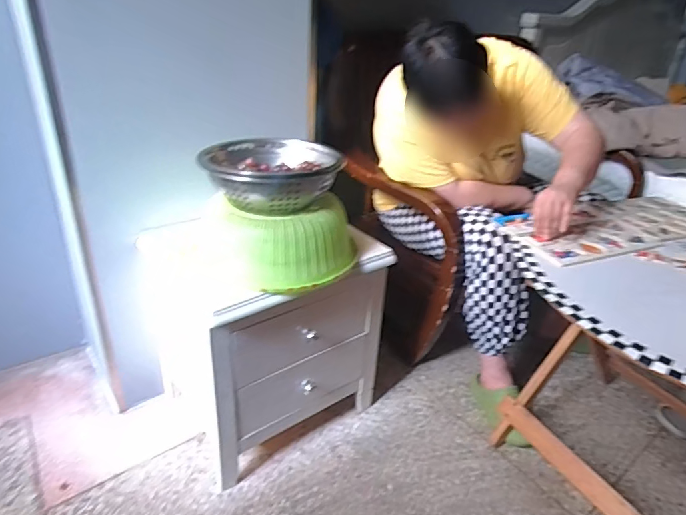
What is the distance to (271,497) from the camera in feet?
3.516

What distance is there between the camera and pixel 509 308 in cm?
116.6

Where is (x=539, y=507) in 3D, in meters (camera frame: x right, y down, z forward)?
(0.446, 0.566, 1.076)

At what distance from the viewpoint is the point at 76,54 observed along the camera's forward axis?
0.907m

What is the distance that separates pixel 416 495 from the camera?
1.085 metres

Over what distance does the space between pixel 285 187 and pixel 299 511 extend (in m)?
0.702

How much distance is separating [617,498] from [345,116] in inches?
46.75

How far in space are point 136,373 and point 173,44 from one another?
825 millimetres

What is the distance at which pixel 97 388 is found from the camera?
132.1 centimetres

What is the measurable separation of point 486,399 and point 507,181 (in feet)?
2.009

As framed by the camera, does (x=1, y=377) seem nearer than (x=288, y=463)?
No

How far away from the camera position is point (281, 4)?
1.308m

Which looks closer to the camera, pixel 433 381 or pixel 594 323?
pixel 594 323

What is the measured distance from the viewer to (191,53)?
3.901ft

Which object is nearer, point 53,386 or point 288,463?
point 288,463

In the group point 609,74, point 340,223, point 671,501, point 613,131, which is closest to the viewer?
point 340,223

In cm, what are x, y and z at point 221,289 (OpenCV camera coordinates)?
(-31.0, 8.0, 122.1)

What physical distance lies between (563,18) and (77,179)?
2240 millimetres

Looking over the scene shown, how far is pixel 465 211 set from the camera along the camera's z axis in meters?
1.215

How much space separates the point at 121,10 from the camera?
0.982 m

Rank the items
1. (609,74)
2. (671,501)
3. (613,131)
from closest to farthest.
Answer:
(671,501) → (613,131) → (609,74)

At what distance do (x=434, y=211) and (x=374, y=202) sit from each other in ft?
1.152

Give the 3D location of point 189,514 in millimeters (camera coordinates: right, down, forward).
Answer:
(-326, 545, 1036)
